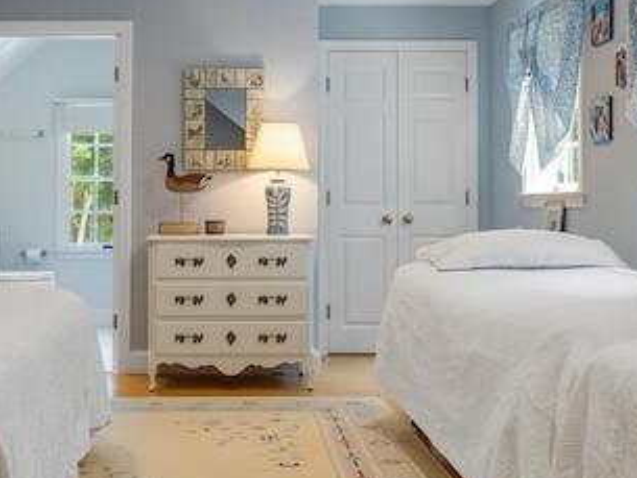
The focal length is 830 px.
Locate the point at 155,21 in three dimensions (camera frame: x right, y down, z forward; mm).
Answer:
(-942, -1262, 4684)

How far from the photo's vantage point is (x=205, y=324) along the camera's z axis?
4.44 metres

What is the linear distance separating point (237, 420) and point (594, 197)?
2.00 metres

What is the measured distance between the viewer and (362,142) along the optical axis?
555cm

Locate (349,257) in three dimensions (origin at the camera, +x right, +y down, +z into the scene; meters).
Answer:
(0.19, 0.12, 5.57)

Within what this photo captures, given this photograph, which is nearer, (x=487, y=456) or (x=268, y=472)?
(x=487, y=456)

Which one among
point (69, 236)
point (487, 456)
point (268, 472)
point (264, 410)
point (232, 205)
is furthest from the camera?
point (69, 236)

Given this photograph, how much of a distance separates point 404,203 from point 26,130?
10.6 ft

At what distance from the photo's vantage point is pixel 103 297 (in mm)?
6725

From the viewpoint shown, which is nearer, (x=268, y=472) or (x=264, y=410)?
(x=268, y=472)

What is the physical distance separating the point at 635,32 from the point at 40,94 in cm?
474

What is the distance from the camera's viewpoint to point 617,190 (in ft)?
13.1

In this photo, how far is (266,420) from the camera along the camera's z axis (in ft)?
12.6

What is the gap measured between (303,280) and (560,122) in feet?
5.00

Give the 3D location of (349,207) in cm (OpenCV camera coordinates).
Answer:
(20, -21, 556)

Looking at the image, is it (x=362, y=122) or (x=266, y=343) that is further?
(x=362, y=122)

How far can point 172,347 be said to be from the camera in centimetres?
441

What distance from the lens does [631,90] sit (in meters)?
3.60

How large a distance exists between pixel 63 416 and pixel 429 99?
3898 millimetres

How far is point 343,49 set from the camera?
5.51 meters

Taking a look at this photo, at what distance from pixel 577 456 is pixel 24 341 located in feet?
4.29

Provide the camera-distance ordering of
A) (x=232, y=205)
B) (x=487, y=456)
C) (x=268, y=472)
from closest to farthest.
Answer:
(x=487, y=456) → (x=268, y=472) → (x=232, y=205)

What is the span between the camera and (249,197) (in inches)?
190
